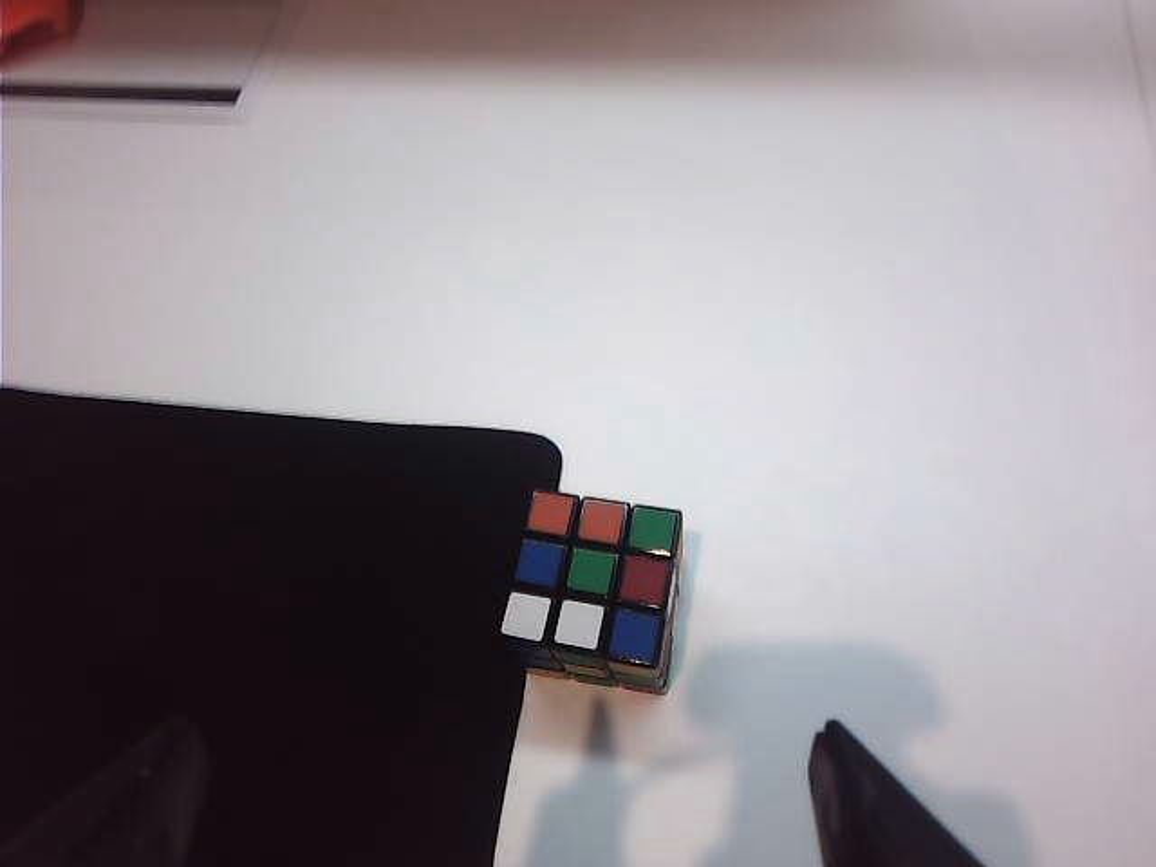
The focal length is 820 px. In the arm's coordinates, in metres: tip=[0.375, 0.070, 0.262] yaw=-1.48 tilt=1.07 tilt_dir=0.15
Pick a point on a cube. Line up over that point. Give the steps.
Cube: at (591, 604)
Going straight down, the gripper lands at: (631, 851)
Error right in the image ≈ -0.009 m
Error up in the image ≈ 0.073 m
Image right, in the arm's axes = (cos(yaw), sin(yaw)) = (cos(-1.48), sin(-1.48)) = (0.091, -0.996)
Image up, in the arm's axes = (-sin(yaw), cos(yaw)) = (0.996, 0.091)
Move = error right · image right + error up · image up = -0.009 · (0.091, -0.996) + 0.073 · (0.996, 0.091) = (0.072, 0.016) m
Goal = tip + move = (0.375, 0.070) + (0.072, 0.016) = (0.447, 0.086) m
Length of the move = √(0.072² + 0.016²) = 0.074 m
Lined up already (within 0.02 m)? 0.074 ≥ 0.02, so no
